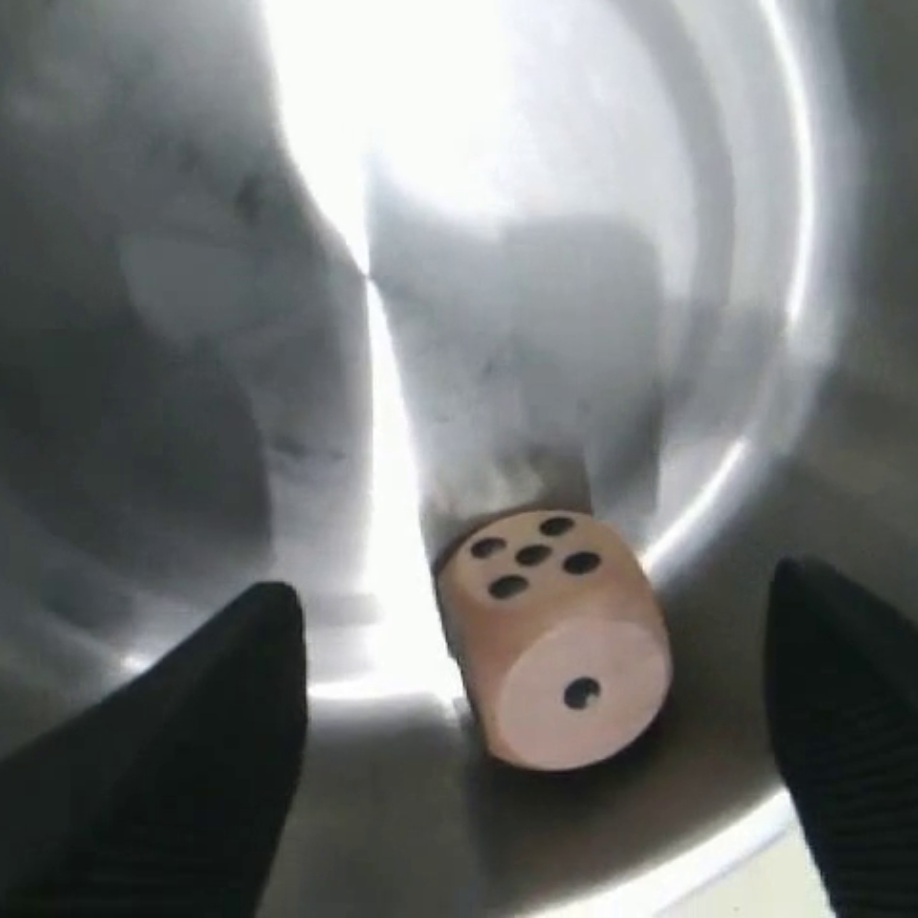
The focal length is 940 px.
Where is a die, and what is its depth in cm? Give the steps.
Location: (547, 601)
Opposite edges: (517, 515), (601, 759)
Apparent size = sqrt((601 - 517)^2 + (759 - 515)^2) = 258 px
Real size: about 3.9 cm
Distance = focal length * real size / apparent size = 940 * 3.9 / 258 = 14.2 cm
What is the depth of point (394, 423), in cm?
14.7
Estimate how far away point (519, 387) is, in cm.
15.1
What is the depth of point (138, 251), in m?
0.13
